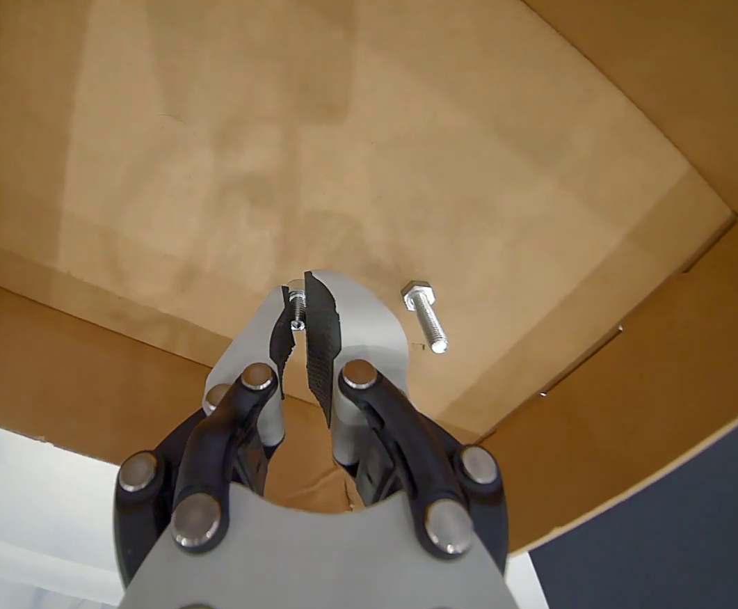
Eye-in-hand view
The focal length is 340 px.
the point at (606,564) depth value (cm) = 68.3
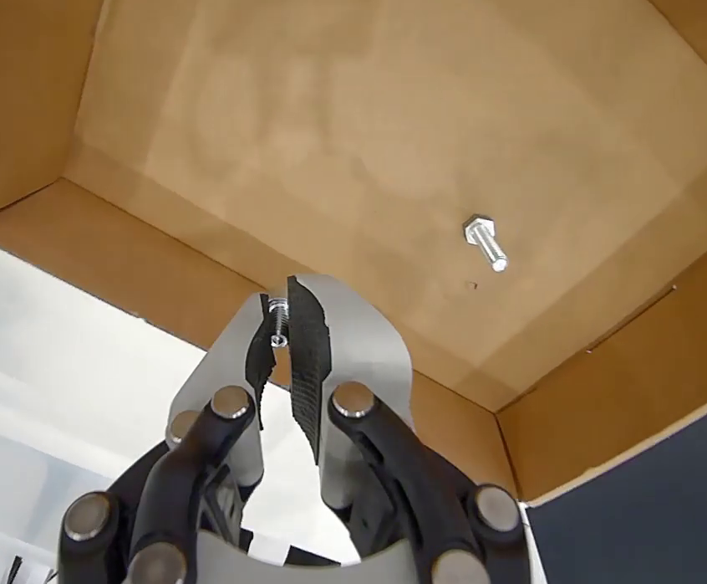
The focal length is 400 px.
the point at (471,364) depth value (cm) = 25.5
